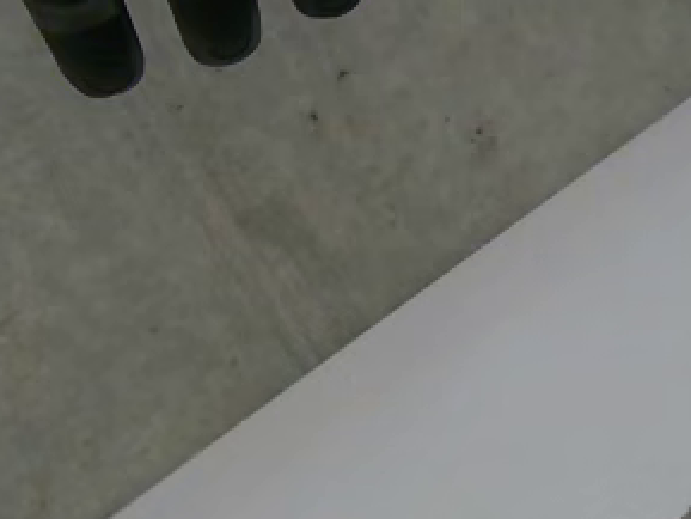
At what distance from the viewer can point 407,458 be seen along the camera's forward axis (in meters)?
0.463

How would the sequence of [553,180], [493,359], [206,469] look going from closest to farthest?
[493,359]
[206,469]
[553,180]

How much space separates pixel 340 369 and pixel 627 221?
0.727 feet

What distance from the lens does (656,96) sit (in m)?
0.816

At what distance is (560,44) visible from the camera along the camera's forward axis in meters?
0.783

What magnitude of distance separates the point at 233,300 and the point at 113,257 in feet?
0.275

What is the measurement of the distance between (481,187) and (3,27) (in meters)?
0.348

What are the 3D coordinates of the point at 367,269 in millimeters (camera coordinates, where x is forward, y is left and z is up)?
(721, -18, -8)

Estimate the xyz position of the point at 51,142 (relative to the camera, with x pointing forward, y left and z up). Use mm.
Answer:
(649, 184, 73)

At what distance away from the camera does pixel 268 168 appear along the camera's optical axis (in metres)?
0.698

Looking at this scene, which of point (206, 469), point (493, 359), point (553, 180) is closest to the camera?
point (493, 359)

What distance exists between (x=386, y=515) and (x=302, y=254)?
0.310 m

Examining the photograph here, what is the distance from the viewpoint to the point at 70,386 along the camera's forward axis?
0.650 m

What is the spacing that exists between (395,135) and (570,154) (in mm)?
159

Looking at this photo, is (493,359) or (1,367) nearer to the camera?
(493,359)

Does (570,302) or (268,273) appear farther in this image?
(268,273)

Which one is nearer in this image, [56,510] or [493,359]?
[493,359]

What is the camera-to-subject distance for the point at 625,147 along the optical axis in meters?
0.789

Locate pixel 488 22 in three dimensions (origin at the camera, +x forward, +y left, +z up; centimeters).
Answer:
(76.0, -11.5, 18.8)

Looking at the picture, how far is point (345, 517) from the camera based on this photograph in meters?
0.444

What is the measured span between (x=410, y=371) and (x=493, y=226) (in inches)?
8.70

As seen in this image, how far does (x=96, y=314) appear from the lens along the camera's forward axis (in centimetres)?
65.7

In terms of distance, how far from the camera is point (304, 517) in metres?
0.469
